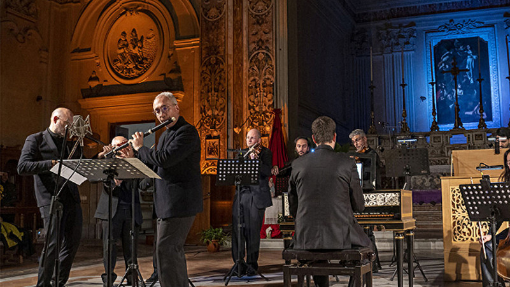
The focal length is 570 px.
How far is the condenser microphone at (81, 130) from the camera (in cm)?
481.6
